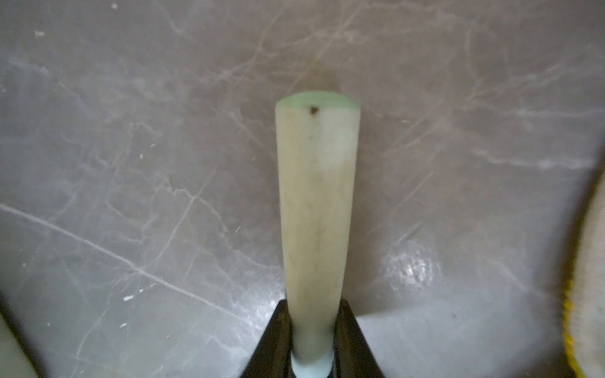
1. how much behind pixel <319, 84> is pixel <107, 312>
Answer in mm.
35
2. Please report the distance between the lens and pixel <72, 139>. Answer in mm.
95
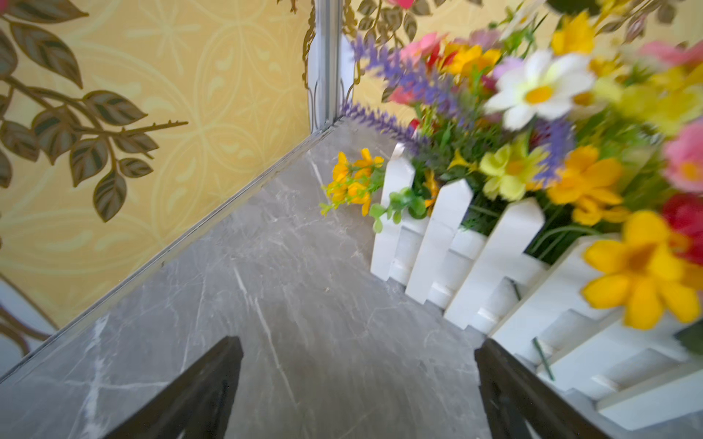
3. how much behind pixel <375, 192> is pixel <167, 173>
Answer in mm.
59
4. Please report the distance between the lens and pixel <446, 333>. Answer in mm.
199
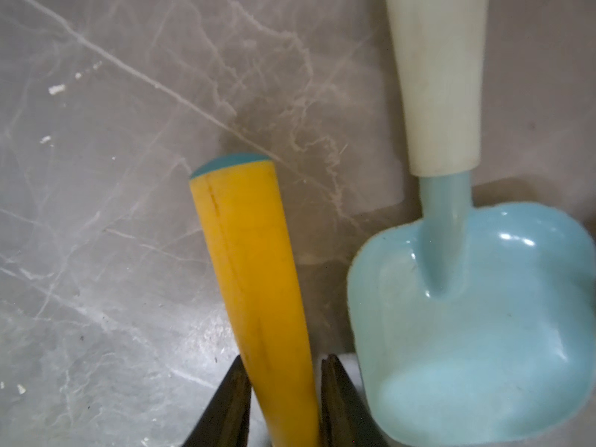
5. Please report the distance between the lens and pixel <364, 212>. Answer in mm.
92
